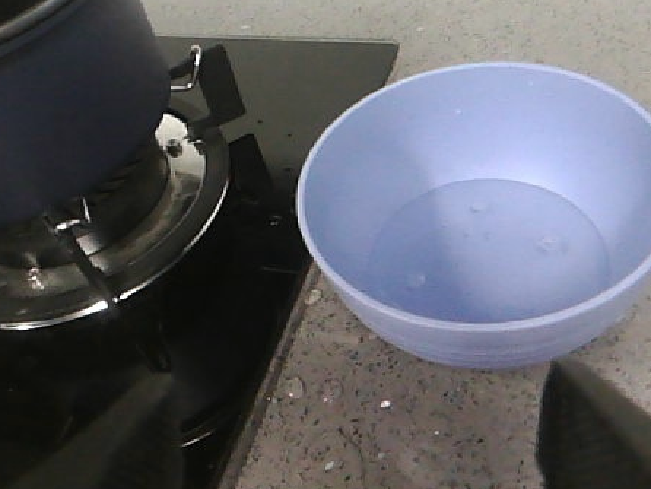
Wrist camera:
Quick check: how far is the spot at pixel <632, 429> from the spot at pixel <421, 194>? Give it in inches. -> Around 10 inches.
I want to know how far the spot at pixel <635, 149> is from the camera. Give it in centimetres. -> Around 29 centimetres.
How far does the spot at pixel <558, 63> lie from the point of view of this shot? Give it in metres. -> Around 0.43 metres.
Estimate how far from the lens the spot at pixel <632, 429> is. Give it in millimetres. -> Around 88 millimetres.
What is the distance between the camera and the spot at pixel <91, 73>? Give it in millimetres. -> Around 297 millimetres.
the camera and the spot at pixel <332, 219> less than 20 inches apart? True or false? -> True.
